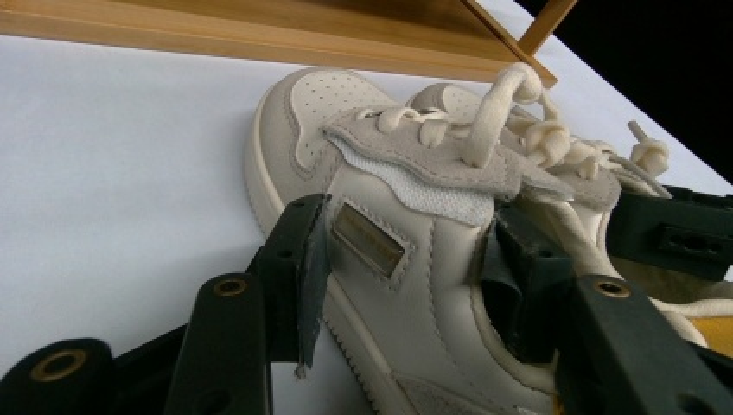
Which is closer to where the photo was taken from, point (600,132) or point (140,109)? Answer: Point (140,109)
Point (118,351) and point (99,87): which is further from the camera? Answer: Point (99,87)
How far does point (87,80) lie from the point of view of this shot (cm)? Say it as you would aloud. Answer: Fifteen centimetres
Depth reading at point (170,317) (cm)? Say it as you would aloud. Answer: Eleven centimetres
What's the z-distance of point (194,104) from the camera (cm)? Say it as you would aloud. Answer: Sixteen centimetres
